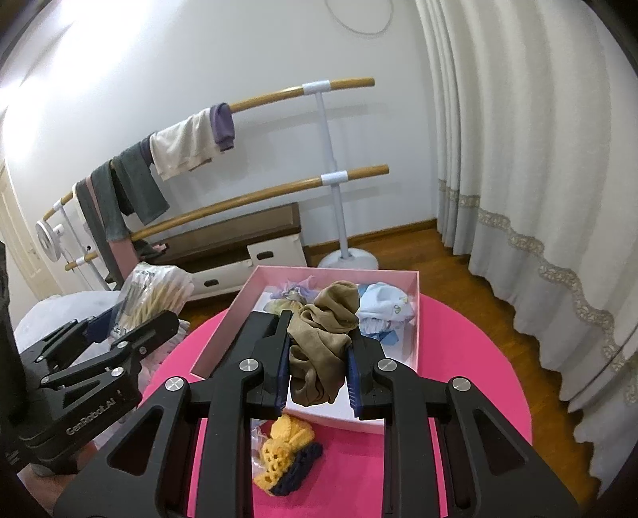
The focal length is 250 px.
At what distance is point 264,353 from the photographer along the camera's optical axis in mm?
87

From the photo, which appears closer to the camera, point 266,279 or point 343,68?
point 266,279

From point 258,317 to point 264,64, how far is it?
4.536ft

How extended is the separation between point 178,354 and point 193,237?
1.28 metres

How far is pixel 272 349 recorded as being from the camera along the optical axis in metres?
0.09

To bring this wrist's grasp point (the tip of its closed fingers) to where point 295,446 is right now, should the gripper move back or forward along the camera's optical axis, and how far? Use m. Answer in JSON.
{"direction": "forward", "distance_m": 0.075}

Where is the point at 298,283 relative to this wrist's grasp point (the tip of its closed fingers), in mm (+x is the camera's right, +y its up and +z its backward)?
(-30, -4, -269)

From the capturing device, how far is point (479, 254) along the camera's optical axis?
1176mm

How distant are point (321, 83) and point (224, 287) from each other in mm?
1283

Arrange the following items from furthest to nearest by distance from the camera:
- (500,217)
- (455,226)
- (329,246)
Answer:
1. (329,246)
2. (455,226)
3. (500,217)

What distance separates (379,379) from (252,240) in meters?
1.31

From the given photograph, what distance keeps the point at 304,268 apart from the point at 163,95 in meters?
1.47

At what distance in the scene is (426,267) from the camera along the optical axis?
148.4cm

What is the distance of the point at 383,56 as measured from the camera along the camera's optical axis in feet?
3.55

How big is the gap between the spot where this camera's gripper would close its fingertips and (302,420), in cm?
19.2

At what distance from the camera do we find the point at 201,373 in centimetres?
29.7

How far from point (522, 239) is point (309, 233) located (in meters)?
1.34

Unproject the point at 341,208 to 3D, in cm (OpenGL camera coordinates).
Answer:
(14.2, 27.3, -134.3)

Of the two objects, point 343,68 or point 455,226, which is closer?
point 343,68

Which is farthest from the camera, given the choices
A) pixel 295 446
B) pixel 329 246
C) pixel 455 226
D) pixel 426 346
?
pixel 329 246

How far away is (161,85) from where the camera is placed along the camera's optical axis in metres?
0.99

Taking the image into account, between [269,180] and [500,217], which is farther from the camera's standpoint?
[269,180]

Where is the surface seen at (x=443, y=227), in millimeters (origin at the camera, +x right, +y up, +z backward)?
(915, 218, -1605)

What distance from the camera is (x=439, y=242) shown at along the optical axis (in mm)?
1661

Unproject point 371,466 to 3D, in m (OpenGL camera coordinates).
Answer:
(0.061, -0.230, -0.194)

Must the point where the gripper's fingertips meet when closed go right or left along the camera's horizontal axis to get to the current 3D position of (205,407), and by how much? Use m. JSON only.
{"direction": "left", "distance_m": 0.037}

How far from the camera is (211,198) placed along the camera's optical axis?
58.83 inches
